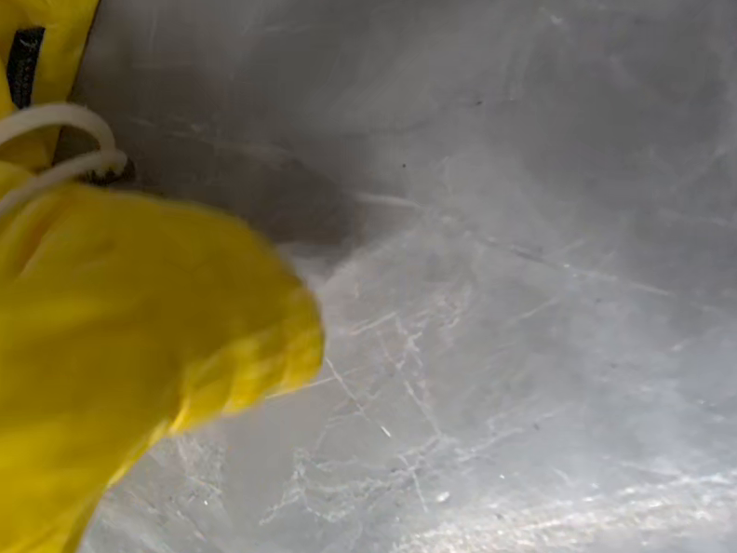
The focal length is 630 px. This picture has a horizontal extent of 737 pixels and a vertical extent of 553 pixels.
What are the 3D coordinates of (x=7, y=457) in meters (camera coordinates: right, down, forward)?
(-0.072, 0.034, 0.111)

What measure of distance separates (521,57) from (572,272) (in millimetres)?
56

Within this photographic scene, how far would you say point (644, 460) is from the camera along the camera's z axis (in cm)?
19.3

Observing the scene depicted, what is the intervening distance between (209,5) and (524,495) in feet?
0.610

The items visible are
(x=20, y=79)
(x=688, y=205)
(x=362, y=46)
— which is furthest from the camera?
(x=20, y=79)

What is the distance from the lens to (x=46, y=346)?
12.2 centimetres

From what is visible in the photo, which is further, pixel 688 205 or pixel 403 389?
pixel 403 389

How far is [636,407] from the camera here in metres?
0.191

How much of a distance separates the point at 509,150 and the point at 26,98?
181mm

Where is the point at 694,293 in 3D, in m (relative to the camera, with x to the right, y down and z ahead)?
(0.075, 0.004, 0.180)

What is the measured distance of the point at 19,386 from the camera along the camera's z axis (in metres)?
0.116

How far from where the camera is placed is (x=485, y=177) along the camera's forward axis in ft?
0.638

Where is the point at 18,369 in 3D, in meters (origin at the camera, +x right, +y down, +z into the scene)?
(-0.072, 0.018, 0.117)

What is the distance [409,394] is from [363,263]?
4.4cm

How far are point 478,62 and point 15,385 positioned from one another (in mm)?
146

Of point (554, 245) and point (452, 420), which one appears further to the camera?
point (452, 420)

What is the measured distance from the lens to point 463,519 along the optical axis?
220 millimetres

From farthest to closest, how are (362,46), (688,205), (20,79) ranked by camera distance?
1. (20,79)
2. (362,46)
3. (688,205)

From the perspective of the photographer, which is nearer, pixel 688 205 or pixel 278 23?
pixel 688 205

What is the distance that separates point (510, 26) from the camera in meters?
0.184

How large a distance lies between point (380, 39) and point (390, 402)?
0.110 m

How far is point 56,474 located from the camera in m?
0.117

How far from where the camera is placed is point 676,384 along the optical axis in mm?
186
